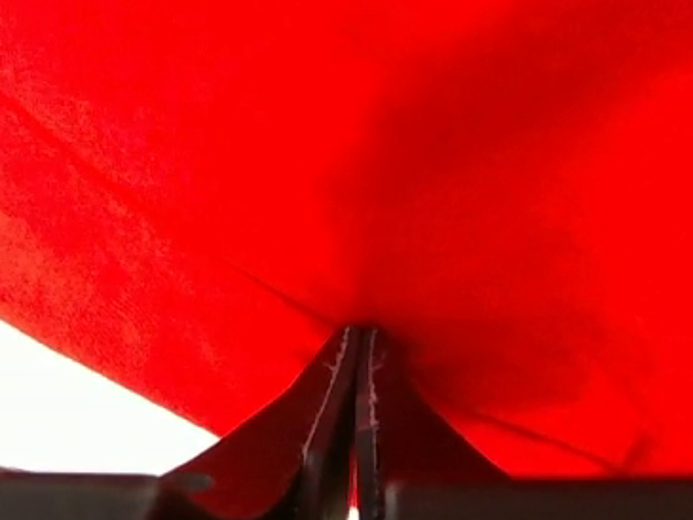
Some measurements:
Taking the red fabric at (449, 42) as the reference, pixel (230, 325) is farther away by 4.7cm.
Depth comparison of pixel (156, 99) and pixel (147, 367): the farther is pixel (147, 367).
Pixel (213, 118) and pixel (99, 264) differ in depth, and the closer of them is pixel (213, 118).
